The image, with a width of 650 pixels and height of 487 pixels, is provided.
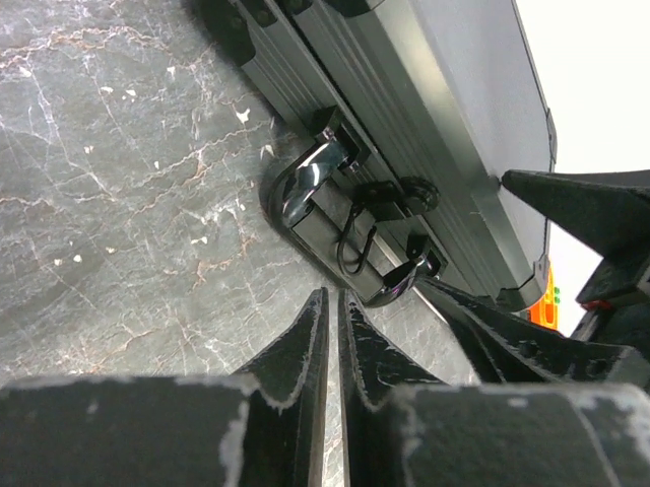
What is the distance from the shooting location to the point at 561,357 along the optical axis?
0.173 m

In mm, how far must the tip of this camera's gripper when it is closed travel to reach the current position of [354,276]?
135

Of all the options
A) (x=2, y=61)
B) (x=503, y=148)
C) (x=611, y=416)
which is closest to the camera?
(x=611, y=416)

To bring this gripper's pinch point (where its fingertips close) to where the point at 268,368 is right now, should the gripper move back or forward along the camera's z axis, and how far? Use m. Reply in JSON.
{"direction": "back", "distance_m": 0.067}

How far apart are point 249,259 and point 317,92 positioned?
9.7cm

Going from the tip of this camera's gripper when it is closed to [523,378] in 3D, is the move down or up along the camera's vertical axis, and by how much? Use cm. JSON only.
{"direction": "down", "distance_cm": 4.1}

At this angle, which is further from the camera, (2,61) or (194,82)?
(194,82)

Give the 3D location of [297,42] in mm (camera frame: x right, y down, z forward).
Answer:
(-13, -95, 207)

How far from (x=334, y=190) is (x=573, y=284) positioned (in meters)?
0.601

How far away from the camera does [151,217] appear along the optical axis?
20.3cm

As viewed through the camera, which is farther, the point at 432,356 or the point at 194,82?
the point at 432,356

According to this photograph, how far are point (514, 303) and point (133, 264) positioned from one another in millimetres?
282

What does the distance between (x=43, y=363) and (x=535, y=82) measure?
0.411 meters

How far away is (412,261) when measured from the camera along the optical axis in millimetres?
311

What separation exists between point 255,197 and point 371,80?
3.57 inches

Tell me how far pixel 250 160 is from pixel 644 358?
0.208 meters

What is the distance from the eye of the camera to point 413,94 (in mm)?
211

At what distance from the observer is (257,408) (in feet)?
0.124

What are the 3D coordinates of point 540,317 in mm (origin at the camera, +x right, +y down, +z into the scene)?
(319, 109, 635)

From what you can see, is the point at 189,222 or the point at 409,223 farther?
the point at 409,223

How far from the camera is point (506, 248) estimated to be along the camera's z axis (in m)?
0.298

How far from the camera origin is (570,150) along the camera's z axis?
27.22 inches

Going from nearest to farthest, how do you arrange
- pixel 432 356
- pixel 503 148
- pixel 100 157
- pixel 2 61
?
pixel 2 61 < pixel 100 157 < pixel 503 148 < pixel 432 356

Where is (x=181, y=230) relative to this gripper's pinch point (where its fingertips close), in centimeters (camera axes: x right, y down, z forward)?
(-7.2, -2.5, 6.5)

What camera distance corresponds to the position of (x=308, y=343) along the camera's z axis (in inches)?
3.77

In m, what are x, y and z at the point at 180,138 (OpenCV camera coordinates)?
(-0.071, -0.051, 0.217)

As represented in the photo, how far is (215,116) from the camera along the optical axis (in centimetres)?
23.4
